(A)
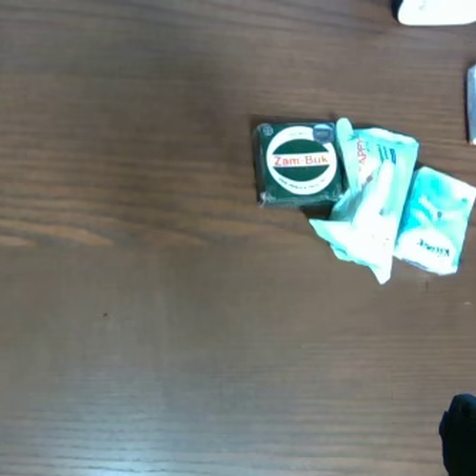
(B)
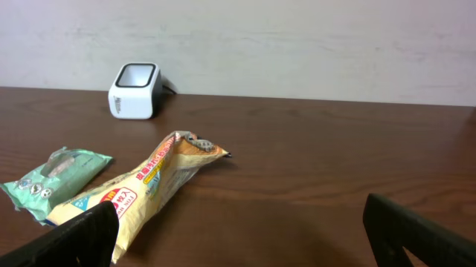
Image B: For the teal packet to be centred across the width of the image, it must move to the right.
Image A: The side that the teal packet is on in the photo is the right.
